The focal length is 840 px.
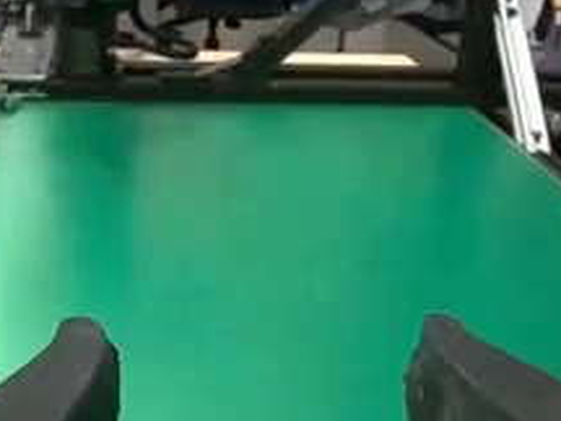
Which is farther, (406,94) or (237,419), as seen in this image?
(406,94)

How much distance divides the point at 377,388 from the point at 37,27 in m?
0.640

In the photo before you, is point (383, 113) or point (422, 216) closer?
point (422, 216)

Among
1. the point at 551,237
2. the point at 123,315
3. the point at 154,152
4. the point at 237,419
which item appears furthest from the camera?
the point at 154,152

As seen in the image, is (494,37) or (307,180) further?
(494,37)

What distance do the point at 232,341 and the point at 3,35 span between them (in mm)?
564

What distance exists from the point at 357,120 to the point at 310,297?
31.0 cm

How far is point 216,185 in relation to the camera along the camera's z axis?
0.604 meters

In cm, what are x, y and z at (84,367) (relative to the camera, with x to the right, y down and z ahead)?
(-2.0, 1.6, 8.6)

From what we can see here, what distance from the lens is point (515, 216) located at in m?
0.591

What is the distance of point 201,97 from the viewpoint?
0.780m

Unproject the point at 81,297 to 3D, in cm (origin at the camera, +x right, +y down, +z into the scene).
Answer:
(-11.0, 4.8, 45.6)

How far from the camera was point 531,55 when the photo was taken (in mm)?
793

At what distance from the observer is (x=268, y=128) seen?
0.717 meters

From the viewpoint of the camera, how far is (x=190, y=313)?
0.451 m

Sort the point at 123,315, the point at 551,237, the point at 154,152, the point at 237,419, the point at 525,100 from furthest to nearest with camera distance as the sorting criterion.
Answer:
1. the point at 525,100
2. the point at 154,152
3. the point at 551,237
4. the point at 123,315
5. the point at 237,419

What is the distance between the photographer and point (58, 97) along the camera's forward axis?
75.4 centimetres

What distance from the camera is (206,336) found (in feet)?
1.425

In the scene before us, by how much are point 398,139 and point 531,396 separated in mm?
642

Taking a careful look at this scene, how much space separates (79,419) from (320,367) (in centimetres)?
34.5

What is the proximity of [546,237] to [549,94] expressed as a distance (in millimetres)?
356

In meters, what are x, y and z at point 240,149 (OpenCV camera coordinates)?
(-0.033, -0.048, 0.670)

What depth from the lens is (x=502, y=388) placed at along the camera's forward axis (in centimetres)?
8.5
